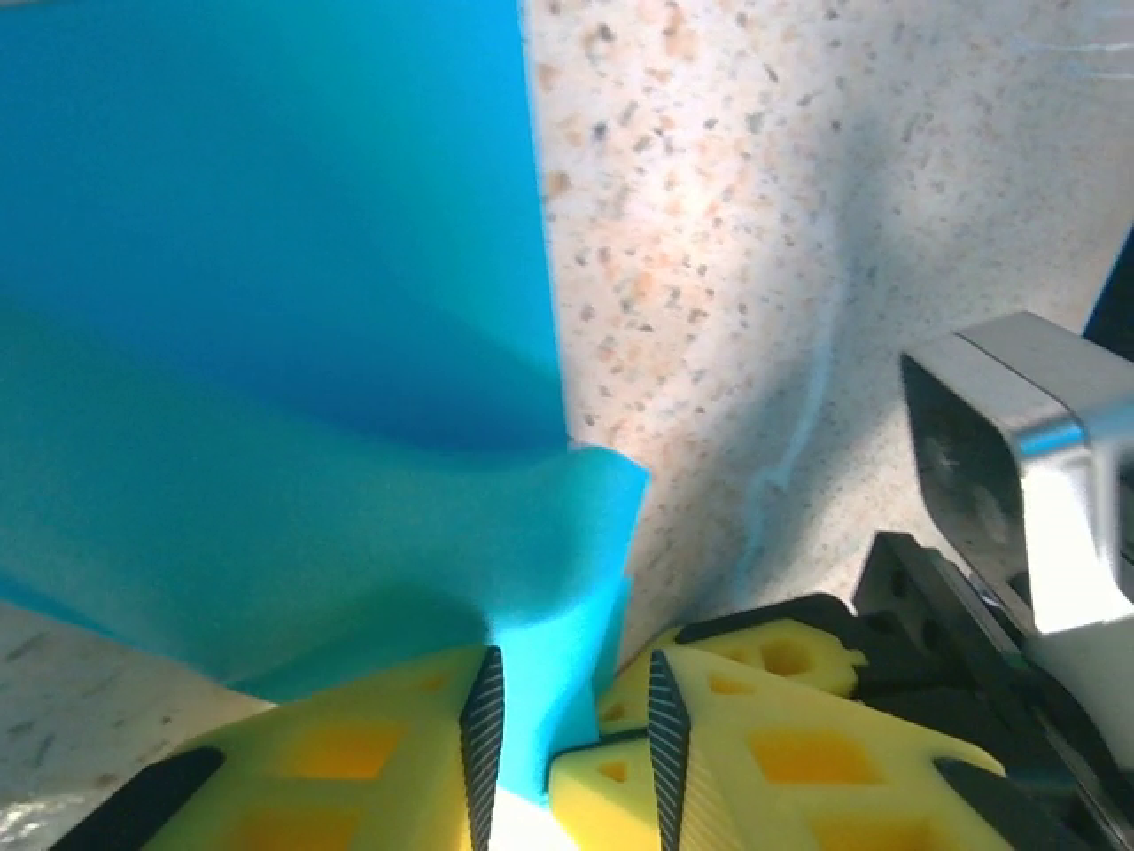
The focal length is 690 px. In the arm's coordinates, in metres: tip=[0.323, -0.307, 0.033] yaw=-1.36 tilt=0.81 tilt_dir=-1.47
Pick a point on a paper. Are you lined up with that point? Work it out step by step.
Paper: at (550, 674)
Where the gripper would land if lowered straight down: (496, 613)
Error right in the picture ~ 0.010 m
Error up in the picture ~ -0.024 m
Picture right, in the arm's axes = (cos(yaw), sin(yaw)) = (cos(-1.36), sin(-1.36)) = (0.209, -0.978)
Picture up, in the arm's axes = (-sin(yaw), cos(yaw)) = (0.978, 0.209)
Move = error right * picture right + error up * picture up = 0.010 * (0.209, -0.978) + (-0.024) * (0.978, 0.209) = (-0.021, -0.015) m
Target = tip + move = (0.323, -0.307) + (-0.021, -0.015) = (0.302, -0.322) m
Length of the move = sqrt((-0.021)**2 + (-0.015)**2) = 0.026 m
Lined up (within 0.02 m)? 0.026 >= 0.02, so no
